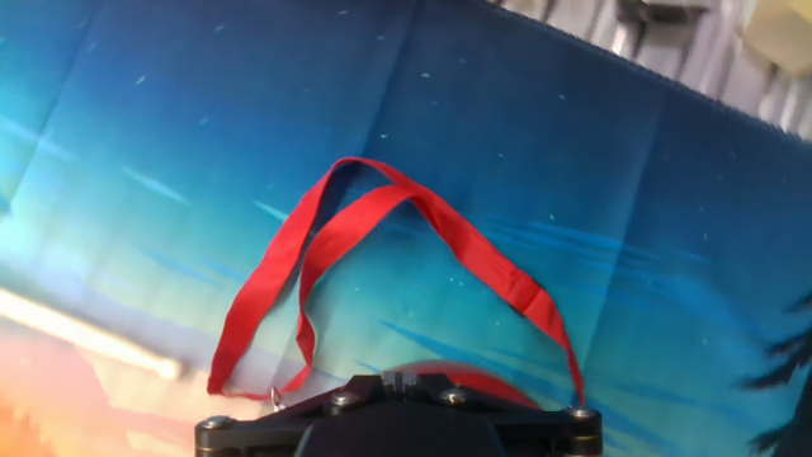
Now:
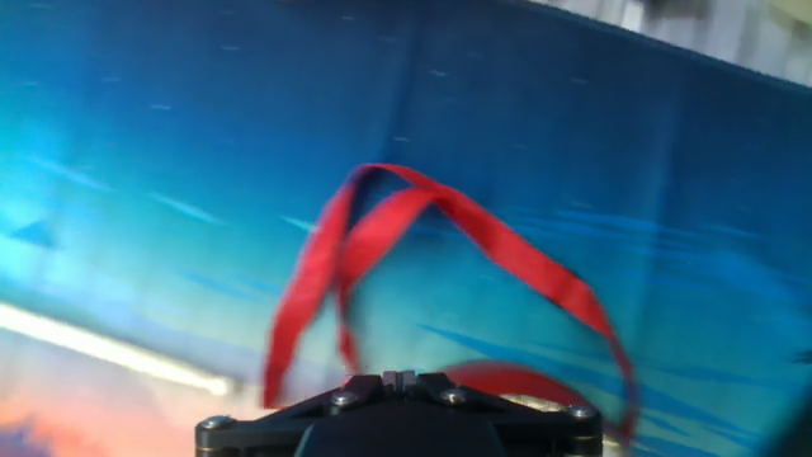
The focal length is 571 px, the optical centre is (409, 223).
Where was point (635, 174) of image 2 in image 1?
[605, 193]
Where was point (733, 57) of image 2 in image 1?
[708, 91]
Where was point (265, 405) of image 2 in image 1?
[215, 391]
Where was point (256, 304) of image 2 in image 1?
[217, 288]
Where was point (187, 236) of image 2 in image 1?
[150, 212]
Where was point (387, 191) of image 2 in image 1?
[366, 186]
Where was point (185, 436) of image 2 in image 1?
[129, 418]
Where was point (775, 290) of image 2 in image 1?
[725, 317]
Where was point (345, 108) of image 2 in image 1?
[328, 97]
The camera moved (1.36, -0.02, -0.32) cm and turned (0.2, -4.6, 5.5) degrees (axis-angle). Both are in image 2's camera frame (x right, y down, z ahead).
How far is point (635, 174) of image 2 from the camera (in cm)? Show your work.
In image 1: (605, 193)
Lens distortion: small
With the camera's turn undone = (605, 193) rotated by (-0.2, 4.6, -5.5) degrees = (654, 173)
Parallax in x = 654 - 635 = 19 px
Pixels from centre = 654 - 409 = 245 px
Depth = (focal length * move right - pixels from centre * move ahead) / parallax = (571 * 1.36 - 245 * (-0.32)) / 19 = (776.56 - (-78.4)) / 19 = 854.96 / 19 = 45.0 cm
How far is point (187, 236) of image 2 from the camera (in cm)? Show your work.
In image 1: (150, 212)
Lens distortion: small
With the camera's turn undone = (150, 212) rotated by (-0.2, 4.6, -5.5) degrees = (204, 236)
Parallax in x = 204 - 187 = 17 px
Pixels from centre = 204 - 409 = -205 px
Depth = (focal length * move right - pixels from centre * move ahead) / parallax = (571 * 1.36 - (-205) * (-0.32)) / 17 = (776.56 - 65.6) / 17 = 710.96 / 17 = 41.8 cm
